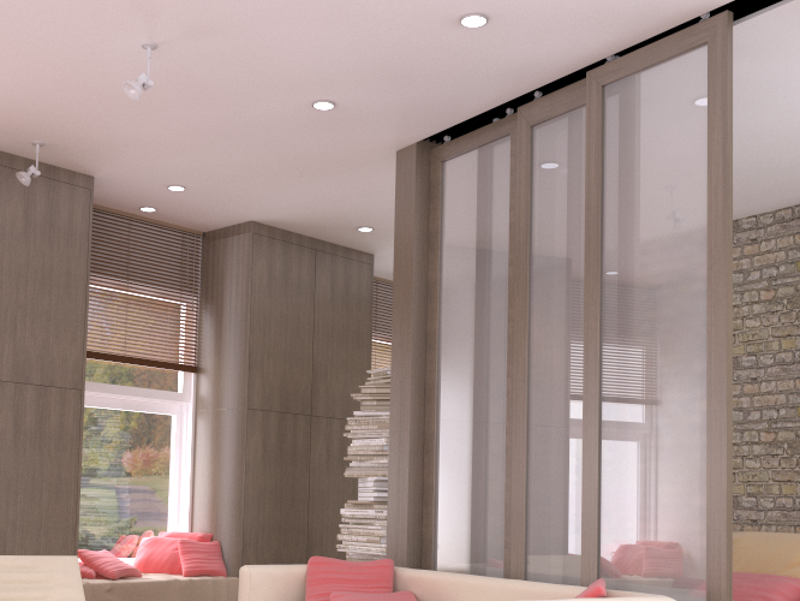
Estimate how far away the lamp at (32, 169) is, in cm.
647.2
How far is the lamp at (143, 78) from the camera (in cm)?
503.1
